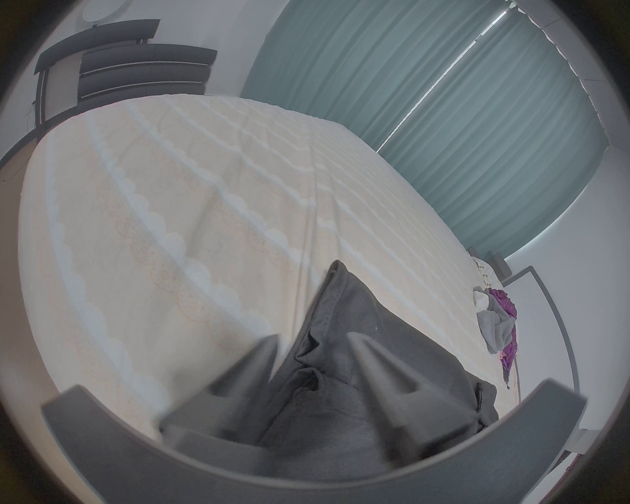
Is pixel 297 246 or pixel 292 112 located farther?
pixel 292 112

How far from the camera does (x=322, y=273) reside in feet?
0.545

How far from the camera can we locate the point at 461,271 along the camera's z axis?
563mm

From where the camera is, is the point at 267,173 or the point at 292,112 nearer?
the point at 267,173

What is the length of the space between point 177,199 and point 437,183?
1688 millimetres

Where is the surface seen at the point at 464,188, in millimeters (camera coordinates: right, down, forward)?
(1291, -547, 1108)

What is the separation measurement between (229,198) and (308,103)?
1.725 m

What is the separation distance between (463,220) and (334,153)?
5.075ft

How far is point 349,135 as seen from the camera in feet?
3.023

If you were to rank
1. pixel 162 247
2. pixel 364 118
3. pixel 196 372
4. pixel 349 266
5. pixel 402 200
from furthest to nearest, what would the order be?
pixel 364 118 → pixel 402 200 → pixel 349 266 → pixel 162 247 → pixel 196 372

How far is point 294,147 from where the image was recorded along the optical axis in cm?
31.1

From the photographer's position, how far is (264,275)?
0.135m

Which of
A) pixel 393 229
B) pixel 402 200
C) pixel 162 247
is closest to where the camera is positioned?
pixel 162 247

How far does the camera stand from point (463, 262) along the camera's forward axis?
705mm

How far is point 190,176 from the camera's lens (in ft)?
0.472

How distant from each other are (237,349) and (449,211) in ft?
5.884

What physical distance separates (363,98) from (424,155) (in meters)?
0.691

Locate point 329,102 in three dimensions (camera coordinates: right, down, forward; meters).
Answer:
(0.134, -1.317, 1.196)

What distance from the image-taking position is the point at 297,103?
4.252 feet

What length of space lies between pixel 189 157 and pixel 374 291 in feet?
0.911

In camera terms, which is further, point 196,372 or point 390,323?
point 390,323

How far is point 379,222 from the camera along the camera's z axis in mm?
318

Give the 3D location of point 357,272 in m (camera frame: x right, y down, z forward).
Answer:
(0.051, 0.024, 0.199)
